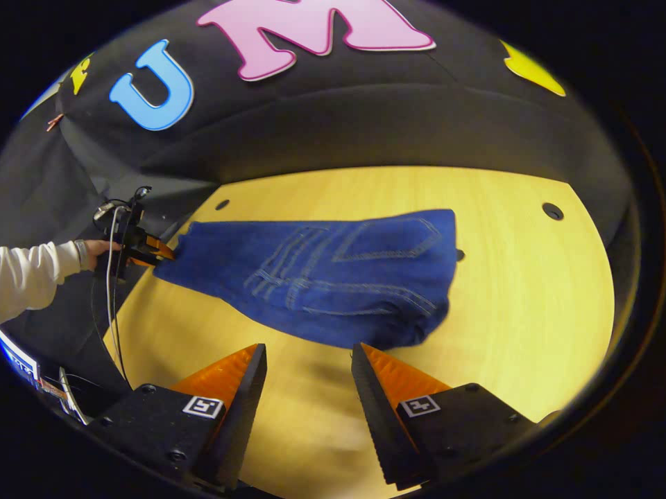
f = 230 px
**Question:** Point to the jeans.
**Answer:** [325, 278]

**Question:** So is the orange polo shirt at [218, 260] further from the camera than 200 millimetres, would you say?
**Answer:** I'd need a view that shows the orange polo shirt, and this one doesn't.

**Question:** Tell me the distance from the viewpoint to the spot at [124, 335].
**Answer:** 362 millimetres or so.

**Question:** What's the depth of the spot at [168, 132] in this frame?
**Answer:** It's 414 millimetres away.

